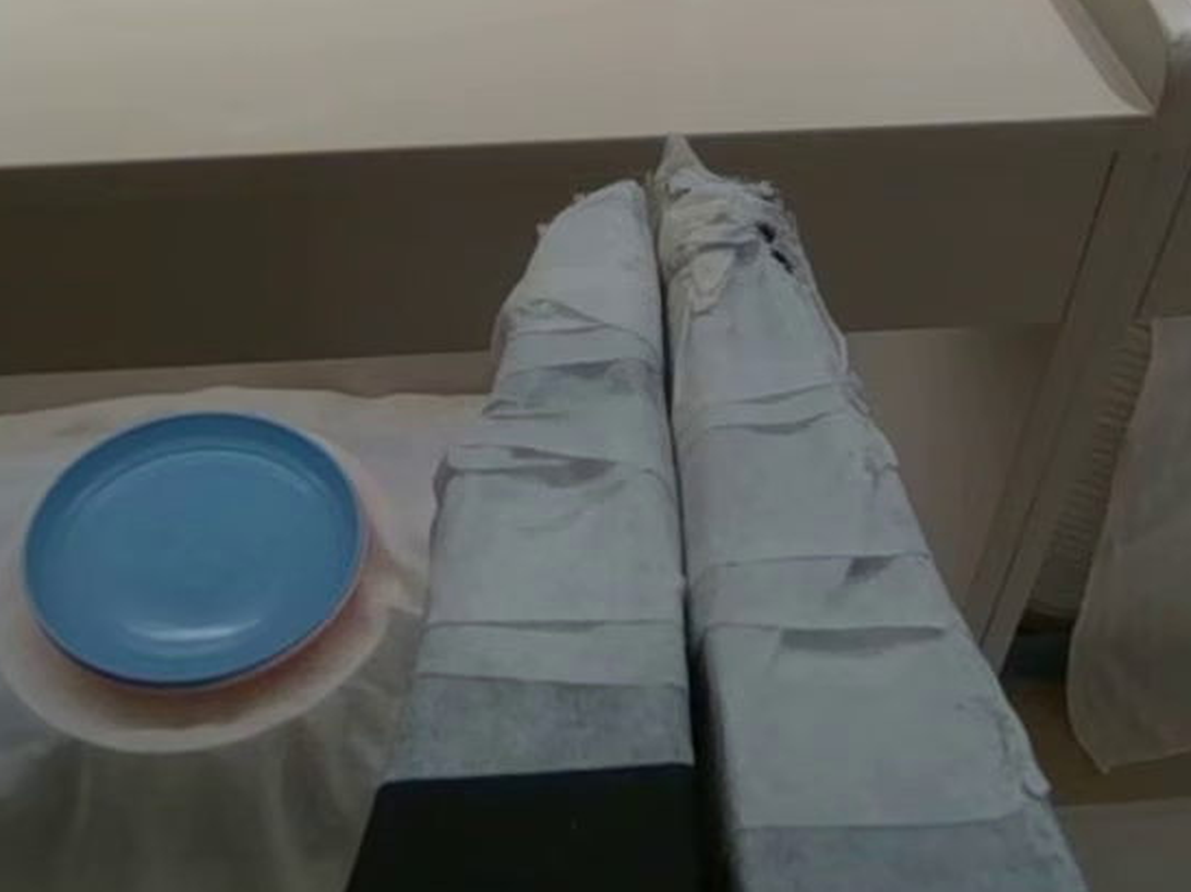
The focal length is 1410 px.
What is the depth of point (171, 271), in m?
0.48
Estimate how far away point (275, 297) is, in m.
0.49
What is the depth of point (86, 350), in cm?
50.9
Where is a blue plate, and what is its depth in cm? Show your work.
Location: (190, 557)
Endpoints: (25, 550), (361, 550)
Apparent span = 361 − 25 = 336 px
Physical span ≈ 19.8 cm
Distance from the camera = focal length × physical span ÷ apparent span = 1410 × 19.8 ÷ 336 = 83.1 cm
